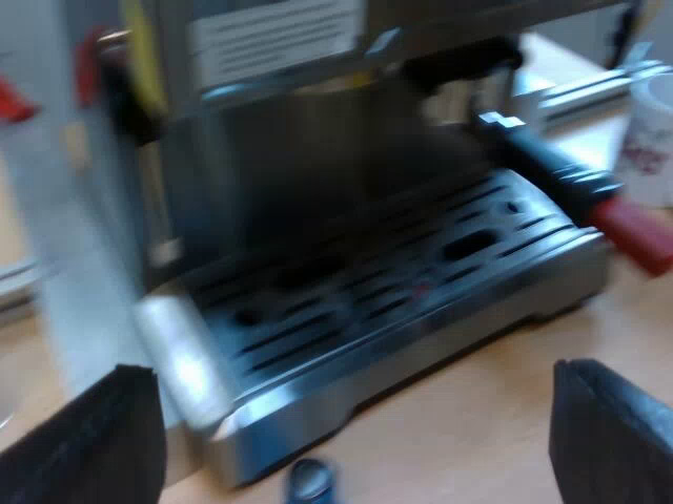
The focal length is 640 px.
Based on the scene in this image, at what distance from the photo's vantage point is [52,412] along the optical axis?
16.30 inches

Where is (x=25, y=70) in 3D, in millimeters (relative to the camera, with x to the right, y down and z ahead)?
(-326, -202, 657)

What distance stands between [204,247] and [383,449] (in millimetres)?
175

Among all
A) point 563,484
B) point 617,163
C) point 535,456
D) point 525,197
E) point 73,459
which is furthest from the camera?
point 617,163

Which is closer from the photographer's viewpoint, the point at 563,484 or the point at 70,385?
the point at 563,484

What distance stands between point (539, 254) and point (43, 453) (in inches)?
15.99

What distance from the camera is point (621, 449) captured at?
0.314 ft

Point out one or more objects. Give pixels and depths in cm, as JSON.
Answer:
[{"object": "light wooden bench", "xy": [473, 420], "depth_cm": 41.3}, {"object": "metal holder", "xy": [568, 173], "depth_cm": 34.0}, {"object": "slotted steel drip tray", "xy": [400, 284], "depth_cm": 42.5}, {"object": "steel espresso machine", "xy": [284, 126], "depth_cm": 40.5}]

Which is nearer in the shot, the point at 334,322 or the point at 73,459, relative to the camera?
the point at 73,459

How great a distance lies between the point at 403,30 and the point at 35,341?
1.129ft

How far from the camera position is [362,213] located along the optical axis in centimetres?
48.2

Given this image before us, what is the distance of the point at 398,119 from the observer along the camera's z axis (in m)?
0.455

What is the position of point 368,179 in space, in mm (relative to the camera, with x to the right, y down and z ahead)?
(17, -67, 473)

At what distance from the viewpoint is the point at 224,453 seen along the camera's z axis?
0.349 meters

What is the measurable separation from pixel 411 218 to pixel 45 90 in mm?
396

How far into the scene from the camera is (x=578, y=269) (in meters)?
0.455

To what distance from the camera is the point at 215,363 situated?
0.373 m

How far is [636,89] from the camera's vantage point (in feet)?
1.827
